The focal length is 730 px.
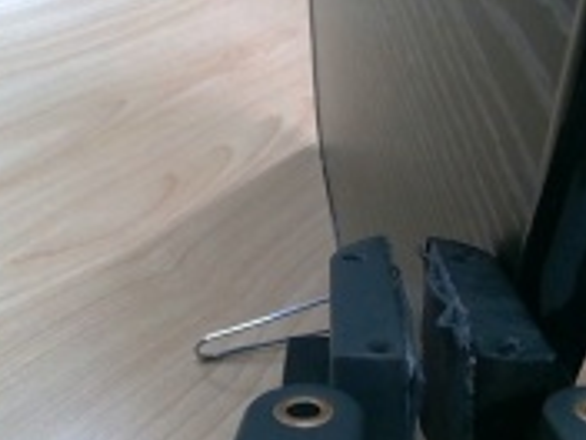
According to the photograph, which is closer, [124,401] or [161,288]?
[124,401]

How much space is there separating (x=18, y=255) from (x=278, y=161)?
15.3 centimetres

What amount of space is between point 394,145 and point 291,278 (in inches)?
6.57

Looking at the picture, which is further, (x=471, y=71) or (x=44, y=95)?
(x=44, y=95)

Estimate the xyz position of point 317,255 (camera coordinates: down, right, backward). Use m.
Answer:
(0.019, 0.013, -0.373)

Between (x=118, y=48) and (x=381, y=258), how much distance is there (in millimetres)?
391

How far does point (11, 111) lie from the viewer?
15.66 inches

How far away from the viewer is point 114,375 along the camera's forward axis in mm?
294

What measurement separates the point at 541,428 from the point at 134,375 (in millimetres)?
245

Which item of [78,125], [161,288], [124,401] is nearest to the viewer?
[124,401]

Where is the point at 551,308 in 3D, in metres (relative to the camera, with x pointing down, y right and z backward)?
(0.010, 0.030, -0.082)

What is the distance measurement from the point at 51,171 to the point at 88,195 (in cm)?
2.4

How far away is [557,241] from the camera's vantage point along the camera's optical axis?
3.06 inches

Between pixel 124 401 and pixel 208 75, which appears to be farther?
pixel 208 75

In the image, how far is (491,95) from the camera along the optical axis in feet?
0.30

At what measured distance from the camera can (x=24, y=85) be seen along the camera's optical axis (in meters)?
0.42

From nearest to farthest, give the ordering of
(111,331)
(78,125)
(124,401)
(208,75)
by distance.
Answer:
(124,401) < (111,331) < (78,125) < (208,75)

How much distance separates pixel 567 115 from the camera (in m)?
0.07

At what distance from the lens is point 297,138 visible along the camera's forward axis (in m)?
0.44

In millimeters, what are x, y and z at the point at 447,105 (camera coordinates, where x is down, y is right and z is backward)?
(-20, 27, -126)

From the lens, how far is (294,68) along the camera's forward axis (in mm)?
496

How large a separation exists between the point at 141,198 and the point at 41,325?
92 millimetres

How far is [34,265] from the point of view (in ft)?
1.07
